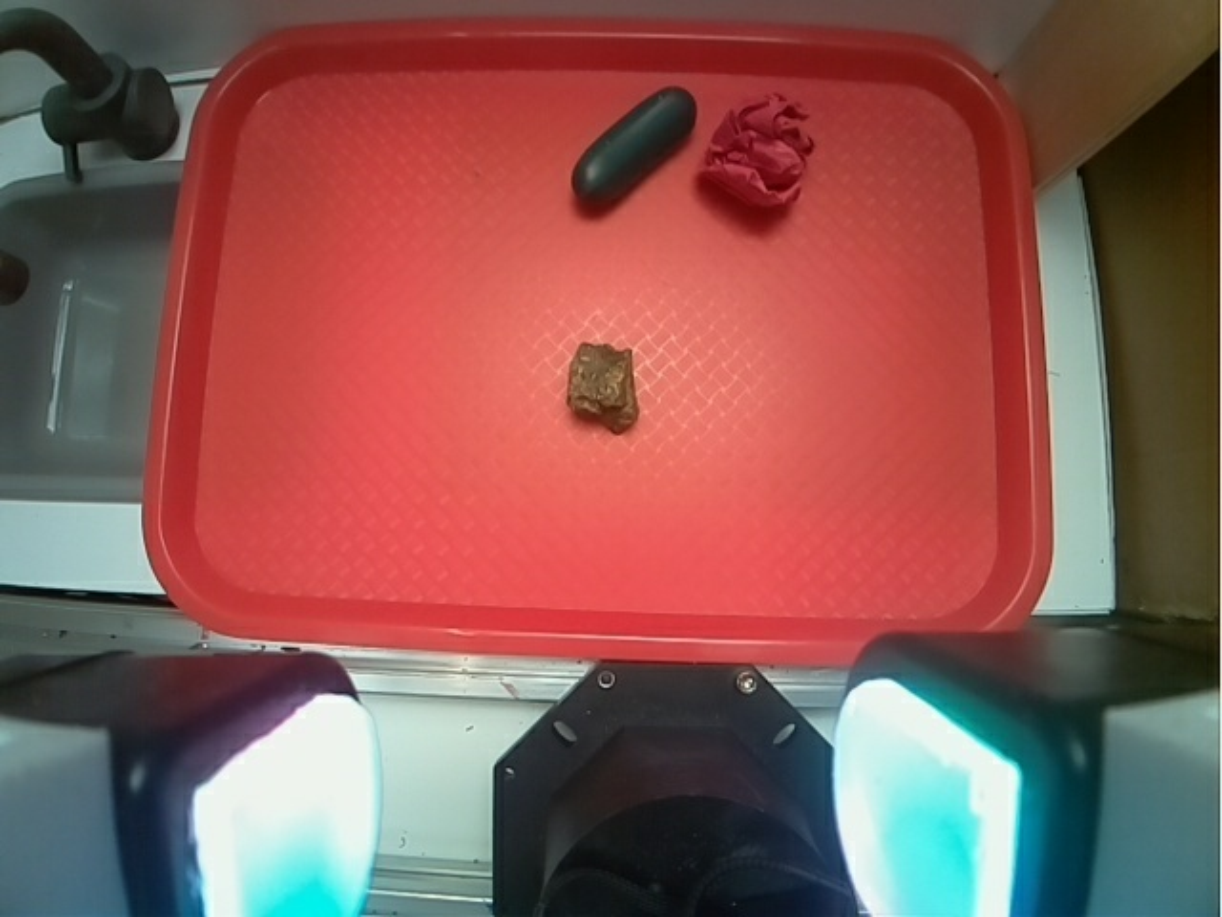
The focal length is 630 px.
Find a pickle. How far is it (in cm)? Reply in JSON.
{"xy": [634, 144], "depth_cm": 29.5}
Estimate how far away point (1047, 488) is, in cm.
28.1
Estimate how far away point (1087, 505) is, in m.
0.296
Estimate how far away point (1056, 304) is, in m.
0.305
